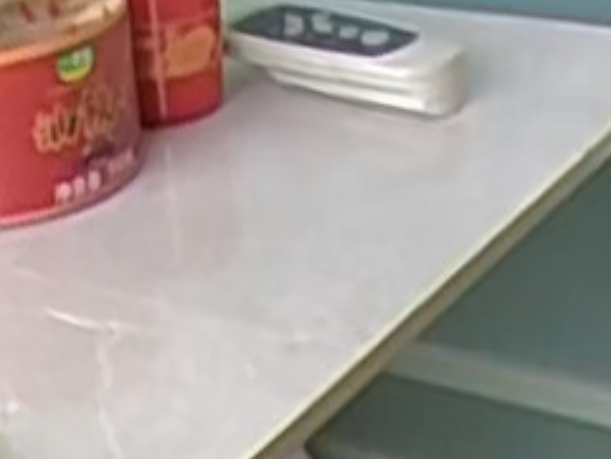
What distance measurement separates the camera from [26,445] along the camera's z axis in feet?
1.34

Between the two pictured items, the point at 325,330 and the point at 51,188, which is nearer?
the point at 325,330

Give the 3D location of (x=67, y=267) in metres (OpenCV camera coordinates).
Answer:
(-0.071, 0.011, 0.496)

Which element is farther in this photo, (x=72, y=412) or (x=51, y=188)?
(x=51, y=188)

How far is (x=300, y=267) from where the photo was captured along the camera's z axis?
1.581ft

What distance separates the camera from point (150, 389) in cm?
42.6

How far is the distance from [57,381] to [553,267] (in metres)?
0.33

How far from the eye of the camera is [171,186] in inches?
22.41

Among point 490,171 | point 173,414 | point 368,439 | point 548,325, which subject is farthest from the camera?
point 368,439

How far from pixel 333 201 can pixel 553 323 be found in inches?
10.14

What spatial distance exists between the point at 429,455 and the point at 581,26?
0.806 feet

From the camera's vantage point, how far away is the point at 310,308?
0.46 meters

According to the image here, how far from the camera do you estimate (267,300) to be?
1.536 ft

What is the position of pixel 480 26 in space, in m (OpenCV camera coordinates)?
(0.073, -0.085, 0.717)

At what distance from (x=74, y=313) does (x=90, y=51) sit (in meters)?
0.10

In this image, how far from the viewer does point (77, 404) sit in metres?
0.43

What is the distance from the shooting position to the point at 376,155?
583 mm

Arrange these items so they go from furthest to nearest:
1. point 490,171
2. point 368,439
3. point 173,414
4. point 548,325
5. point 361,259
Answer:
point 368,439 → point 548,325 → point 490,171 → point 361,259 → point 173,414

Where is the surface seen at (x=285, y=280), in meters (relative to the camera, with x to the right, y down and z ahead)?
(-0.006, 0.014, 0.478)

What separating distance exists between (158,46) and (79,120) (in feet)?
0.24

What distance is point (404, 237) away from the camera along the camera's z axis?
508 mm

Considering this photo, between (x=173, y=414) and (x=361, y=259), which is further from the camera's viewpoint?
(x=361, y=259)

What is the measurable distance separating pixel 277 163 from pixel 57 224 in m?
0.09
